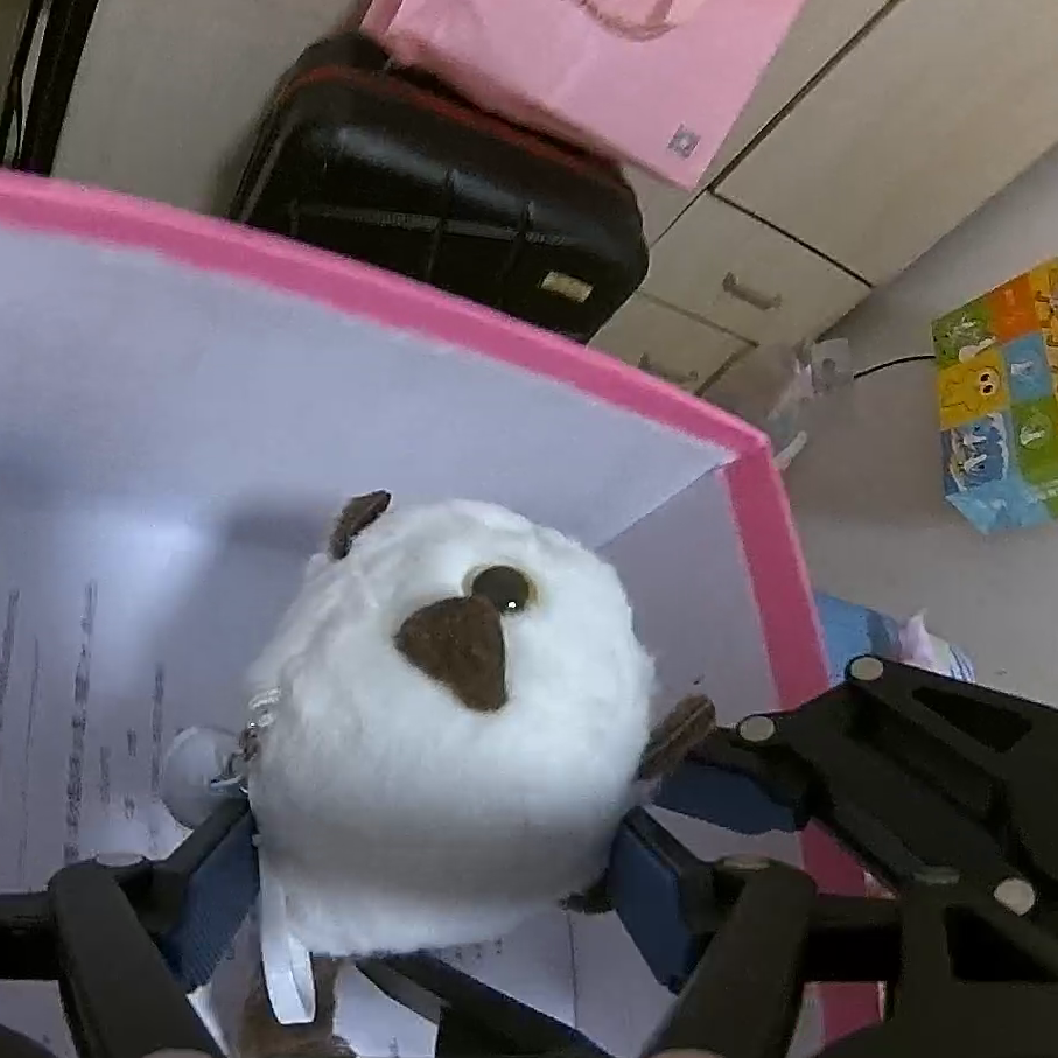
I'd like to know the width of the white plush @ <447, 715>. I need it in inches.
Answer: That'd be about 3 in.
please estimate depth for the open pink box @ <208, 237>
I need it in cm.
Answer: That's 15 cm.
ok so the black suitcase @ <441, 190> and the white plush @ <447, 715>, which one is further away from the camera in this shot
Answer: The black suitcase is deeper.
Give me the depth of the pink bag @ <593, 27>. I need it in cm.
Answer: Looks like 58 cm.
